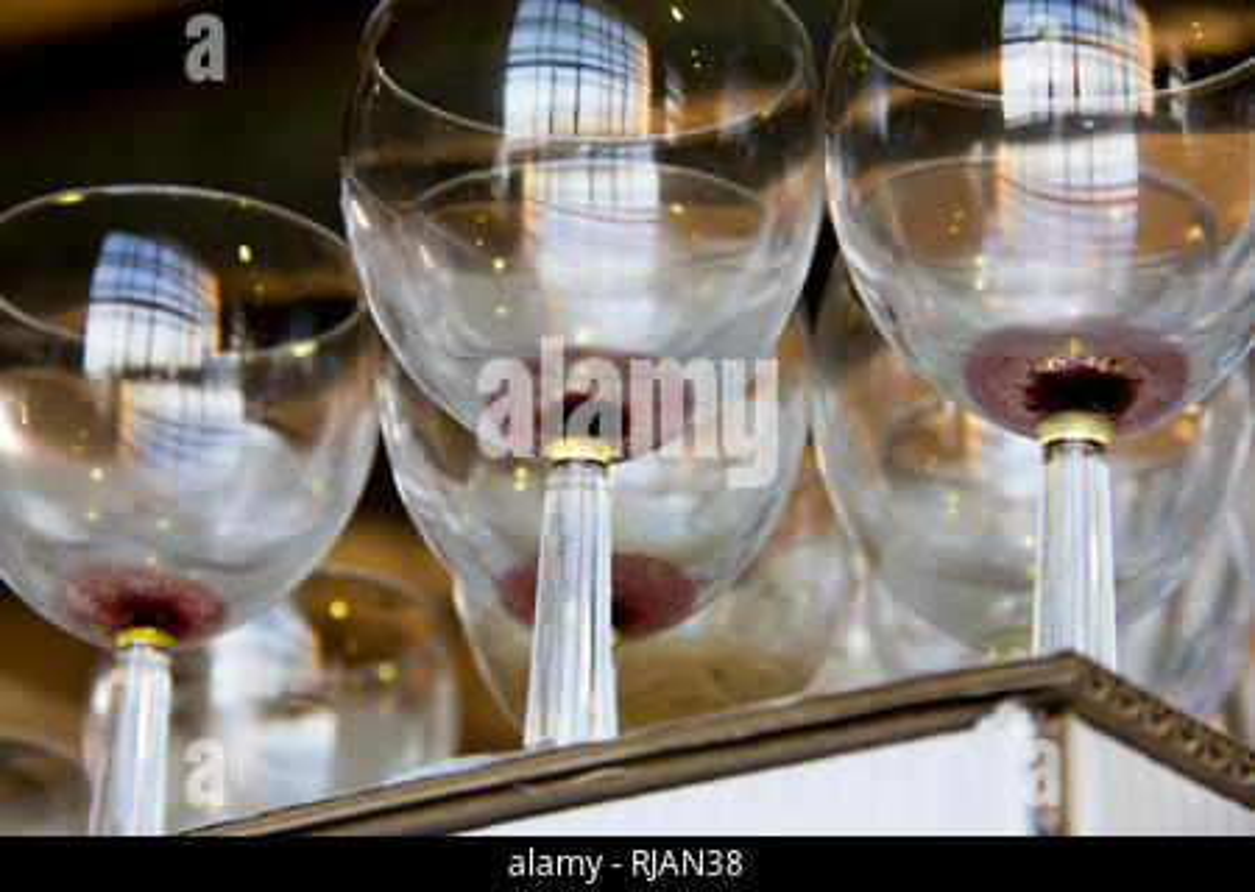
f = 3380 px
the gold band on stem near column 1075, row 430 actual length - 1.2 cm
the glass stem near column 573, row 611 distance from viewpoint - 53.8 cm
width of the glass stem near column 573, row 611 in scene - 1.2 cm
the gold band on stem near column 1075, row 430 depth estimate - 53.1 cm
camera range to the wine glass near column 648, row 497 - 61.5 cm
